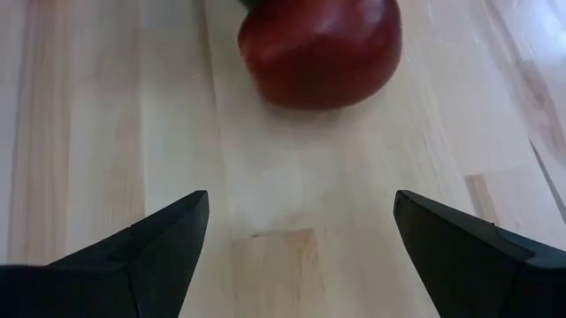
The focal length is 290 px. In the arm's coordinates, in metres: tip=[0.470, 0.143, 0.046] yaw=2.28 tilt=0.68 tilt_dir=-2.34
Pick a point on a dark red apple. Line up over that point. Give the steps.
Dark red apple: at (321, 44)
Going straight down, the gripper lands at: (307, 219)
Offset right in the picture ≈ 0.008 m
Offset up in the picture ≈ 0.075 m
Picture right, in the arm's axes = (cos(yaw), sin(yaw)) = (cos(2.28), sin(2.28)) = (-0.651, 0.759)
Picture up, in the arm's axes = (-sin(yaw), cos(yaw)) = (-0.759, -0.651)
Move = offset right × picture right + offset up × picture up = 0.008 × (-0.651, 0.759) + 0.075 × (-0.759, -0.651) = (-0.062, -0.043) m
Target = tip + move = (0.470, 0.143) + (-0.062, -0.043) = (0.408, 0.100) m
Distance to move = √((-0.062)² + (-0.043)²) = 0.075 m
Lined up before moving (within 0.02 m)? 0.075 ≥ 0.02, so no
